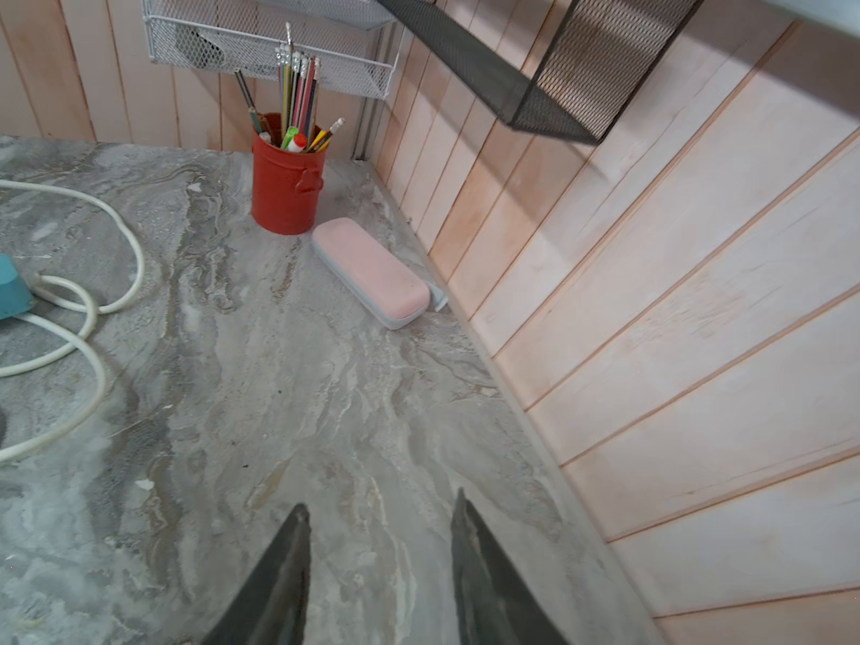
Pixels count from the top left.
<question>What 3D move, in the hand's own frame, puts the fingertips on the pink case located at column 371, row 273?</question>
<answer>left by 0.022 metres; down by 0.067 metres; forward by 0.363 metres</answer>
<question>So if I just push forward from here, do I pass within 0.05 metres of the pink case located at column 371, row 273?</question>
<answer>no</answer>
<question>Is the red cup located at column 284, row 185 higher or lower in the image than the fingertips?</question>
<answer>higher</answer>
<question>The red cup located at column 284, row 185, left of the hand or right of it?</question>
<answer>left</answer>
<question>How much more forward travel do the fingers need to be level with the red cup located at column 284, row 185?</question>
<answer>approx. 0.413 metres</answer>
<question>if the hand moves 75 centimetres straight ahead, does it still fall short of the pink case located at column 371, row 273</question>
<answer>no</answer>
